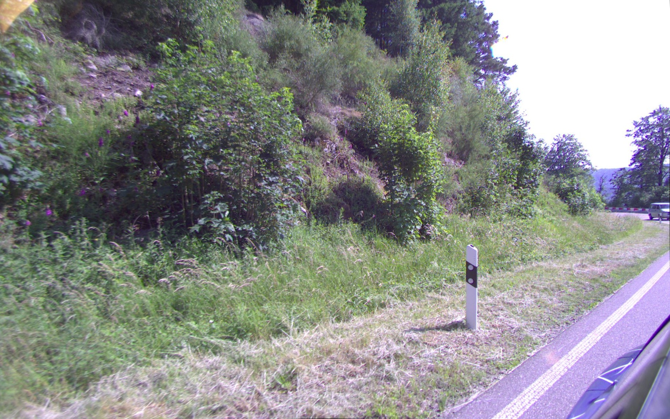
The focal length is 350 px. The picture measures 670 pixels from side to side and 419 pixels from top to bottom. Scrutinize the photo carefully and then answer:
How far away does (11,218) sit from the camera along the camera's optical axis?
15.7 ft

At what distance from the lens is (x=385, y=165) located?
9.32 m

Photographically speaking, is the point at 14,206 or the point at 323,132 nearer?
the point at 14,206

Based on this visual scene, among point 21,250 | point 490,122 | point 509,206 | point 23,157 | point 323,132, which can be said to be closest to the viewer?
point 21,250

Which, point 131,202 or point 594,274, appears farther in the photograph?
point 594,274

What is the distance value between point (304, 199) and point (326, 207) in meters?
0.57

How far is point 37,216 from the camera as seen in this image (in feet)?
16.0

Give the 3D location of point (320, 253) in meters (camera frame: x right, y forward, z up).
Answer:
(-0.19, 6.61, -0.88)

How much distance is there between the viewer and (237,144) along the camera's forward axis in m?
6.50

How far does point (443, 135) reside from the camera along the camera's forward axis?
1466cm

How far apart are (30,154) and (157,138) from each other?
1798 millimetres

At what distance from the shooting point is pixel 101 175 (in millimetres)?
5970

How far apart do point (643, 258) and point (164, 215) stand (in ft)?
40.8

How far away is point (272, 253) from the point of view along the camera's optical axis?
599 cm

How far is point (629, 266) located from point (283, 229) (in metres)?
8.53

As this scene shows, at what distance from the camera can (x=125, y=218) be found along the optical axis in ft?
18.0

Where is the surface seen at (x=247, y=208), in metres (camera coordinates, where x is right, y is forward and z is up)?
(-1.52, 6.33, -0.05)

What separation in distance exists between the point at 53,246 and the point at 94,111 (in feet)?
11.8

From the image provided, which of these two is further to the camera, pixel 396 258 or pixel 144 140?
pixel 396 258

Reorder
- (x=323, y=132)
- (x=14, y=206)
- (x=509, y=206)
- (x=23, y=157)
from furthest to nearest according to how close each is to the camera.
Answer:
(x=509, y=206) > (x=323, y=132) > (x=23, y=157) > (x=14, y=206)

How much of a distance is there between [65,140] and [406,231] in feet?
22.4

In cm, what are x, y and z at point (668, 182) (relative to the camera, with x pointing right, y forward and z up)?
(5938, 6095, 390)

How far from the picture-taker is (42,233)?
470 cm
